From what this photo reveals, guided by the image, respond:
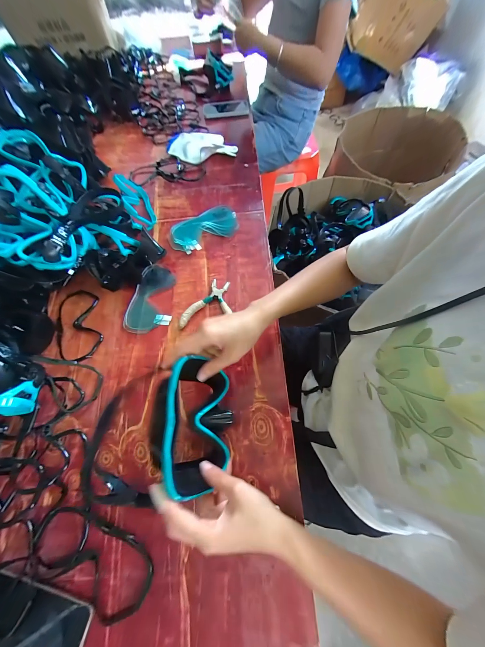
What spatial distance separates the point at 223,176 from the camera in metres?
0.628

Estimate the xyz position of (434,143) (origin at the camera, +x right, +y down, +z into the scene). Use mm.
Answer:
(948, -888, 1119)

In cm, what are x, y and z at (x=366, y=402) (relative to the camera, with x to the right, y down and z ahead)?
(15.5, 9.9, 28.3)

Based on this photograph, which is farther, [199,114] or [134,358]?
[199,114]

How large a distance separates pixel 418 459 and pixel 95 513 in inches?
15.76

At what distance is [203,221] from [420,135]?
1279 millimetres

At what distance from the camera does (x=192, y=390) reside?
391 millimetres

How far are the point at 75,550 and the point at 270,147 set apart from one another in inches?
50.90

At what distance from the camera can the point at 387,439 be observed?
9.65 inches

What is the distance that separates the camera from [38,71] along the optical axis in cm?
76.9

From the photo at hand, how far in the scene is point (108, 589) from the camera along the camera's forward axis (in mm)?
287

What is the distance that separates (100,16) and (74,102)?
0.673 m

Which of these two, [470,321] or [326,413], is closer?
[470,321]

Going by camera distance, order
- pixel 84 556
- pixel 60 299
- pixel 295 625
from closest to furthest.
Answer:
1. pixel 295 625
2. pixel 84 556
3. pixel 60 299

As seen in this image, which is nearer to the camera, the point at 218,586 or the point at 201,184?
the point at 218,586

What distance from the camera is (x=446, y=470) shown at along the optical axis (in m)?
0.179

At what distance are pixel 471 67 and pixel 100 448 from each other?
2686mm

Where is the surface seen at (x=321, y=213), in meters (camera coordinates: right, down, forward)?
(0.295, -0.410, 0.845)

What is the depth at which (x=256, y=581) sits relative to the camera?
282 mm

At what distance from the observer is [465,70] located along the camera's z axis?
1.465 m

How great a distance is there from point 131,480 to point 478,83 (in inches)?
102.67

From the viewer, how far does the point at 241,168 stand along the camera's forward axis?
2.107 feet

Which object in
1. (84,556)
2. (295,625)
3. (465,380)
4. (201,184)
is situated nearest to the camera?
(465,380)
